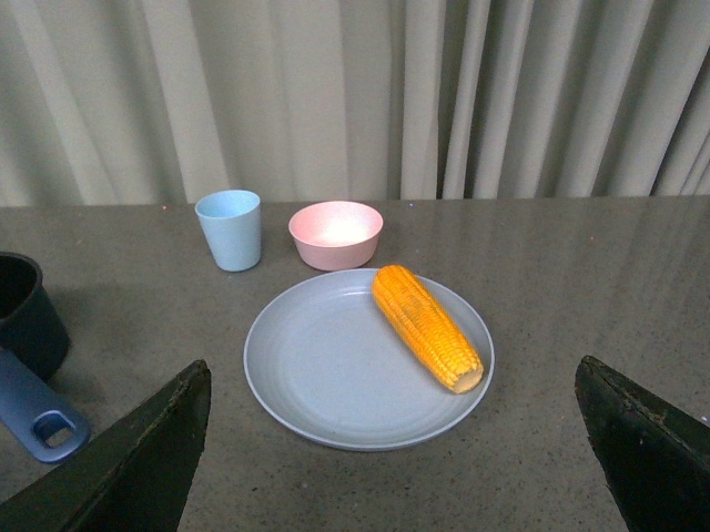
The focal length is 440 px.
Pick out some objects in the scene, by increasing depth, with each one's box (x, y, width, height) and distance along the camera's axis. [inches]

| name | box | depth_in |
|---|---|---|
| black pot with blue handle | [0, 252, 91, 211] | 15.4 |
| yellow corn cob | [373, 265, 111, 128] | 16.4 |
| gray plate | [244, 268, 251, 183] | 16.5 |
| light blue cup | [195, 190, 66, 82] | 19.9 |
| pink bowl | [288, 201, 96, 71] | 24.1 |

